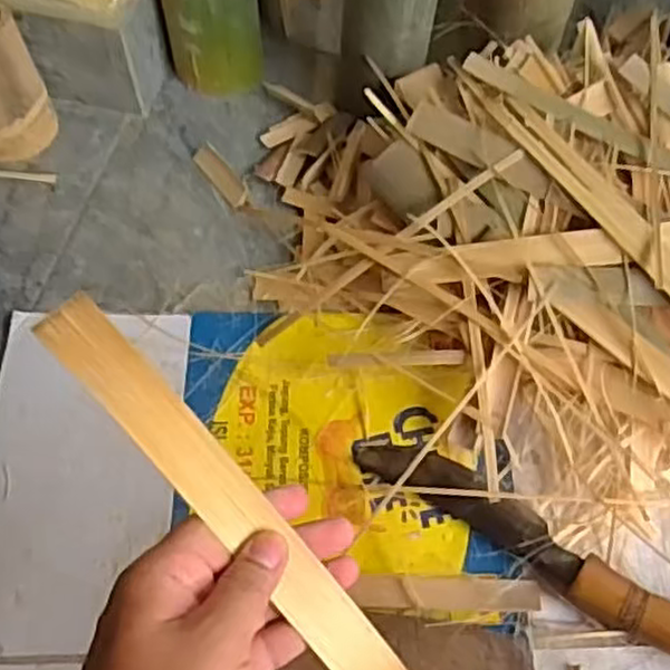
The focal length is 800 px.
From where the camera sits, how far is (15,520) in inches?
23.30

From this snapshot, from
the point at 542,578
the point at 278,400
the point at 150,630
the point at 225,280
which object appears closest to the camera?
the point at 150,630

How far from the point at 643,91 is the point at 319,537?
502 mm

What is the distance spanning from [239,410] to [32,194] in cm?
30.0

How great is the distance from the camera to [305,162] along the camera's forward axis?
2.519 feet

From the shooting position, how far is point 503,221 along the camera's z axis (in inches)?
24.84

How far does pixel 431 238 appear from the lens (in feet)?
2.113

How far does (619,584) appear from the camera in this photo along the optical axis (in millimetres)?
533

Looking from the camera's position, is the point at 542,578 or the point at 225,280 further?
the point at 225,280

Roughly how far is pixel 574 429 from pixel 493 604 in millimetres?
148

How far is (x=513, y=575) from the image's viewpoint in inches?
22.06

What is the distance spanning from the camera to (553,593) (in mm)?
547

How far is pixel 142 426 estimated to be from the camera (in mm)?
347

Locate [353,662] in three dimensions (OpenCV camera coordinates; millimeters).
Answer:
(9, 153, 365)

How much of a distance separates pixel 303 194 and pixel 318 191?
15mm

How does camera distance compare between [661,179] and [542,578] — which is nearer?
[542,578]

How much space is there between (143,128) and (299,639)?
590 millimetres

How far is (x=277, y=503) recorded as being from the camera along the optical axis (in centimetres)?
36.7

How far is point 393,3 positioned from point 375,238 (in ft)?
0.667

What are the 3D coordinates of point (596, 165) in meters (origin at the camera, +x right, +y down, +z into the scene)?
(0.218, -0.140, 0.654)

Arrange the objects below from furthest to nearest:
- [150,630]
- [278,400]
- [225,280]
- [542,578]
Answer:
[225,280] → [278,400] → [542,578] → [150,630]

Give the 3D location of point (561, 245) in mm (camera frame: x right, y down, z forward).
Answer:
(178, -70, 616)
